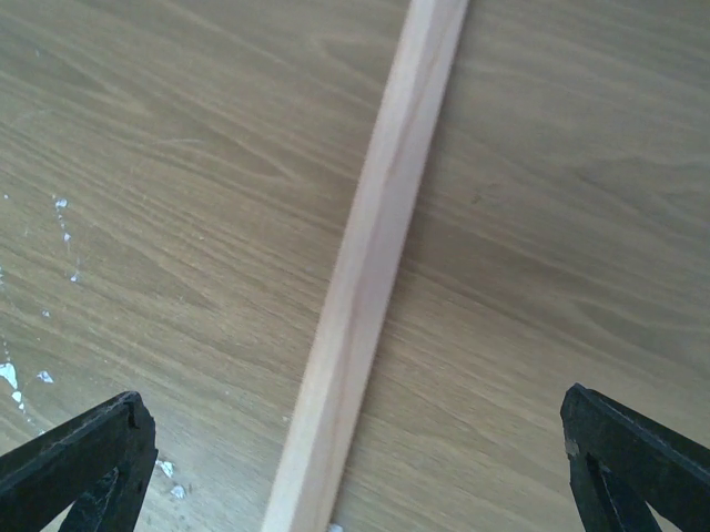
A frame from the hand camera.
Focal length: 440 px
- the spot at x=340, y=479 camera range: 180 mm
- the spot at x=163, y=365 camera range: 201 mm
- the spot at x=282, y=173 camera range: 210 mm
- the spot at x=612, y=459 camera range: 76 mm
